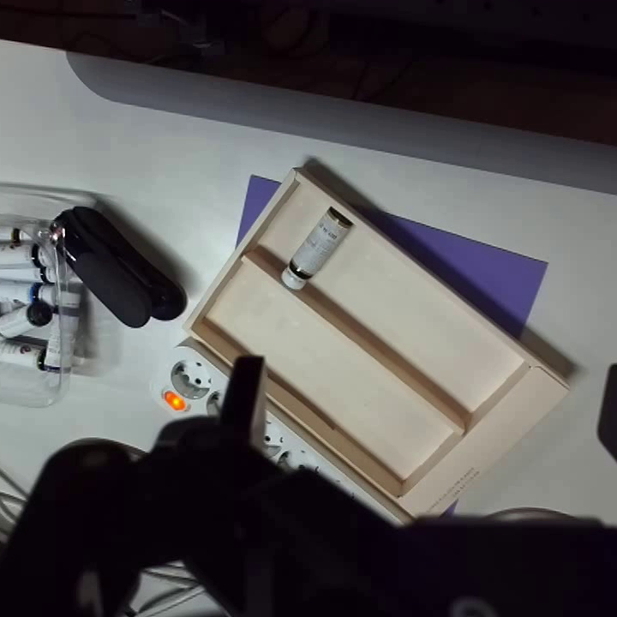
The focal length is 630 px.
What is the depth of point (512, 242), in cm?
50.3
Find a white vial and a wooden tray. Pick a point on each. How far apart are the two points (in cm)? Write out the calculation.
White vial: at (329, 232), depth ≈ 51.1 cm
Wooden tray: at (405, 382), depth ≈ 54.4 cm
Difference in the image plane ≈ 14.2 cm
Depth difference = 54.4 − 51.1 = 3.3 cm
Straight-line distance = √(difference in the image plane² + depth difference²) = √(14.2² + 3.3²) = 14.6 cm
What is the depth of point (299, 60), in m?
1.29
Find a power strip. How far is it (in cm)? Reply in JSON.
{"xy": [188, 384], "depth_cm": 58.7}
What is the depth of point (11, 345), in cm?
63.1
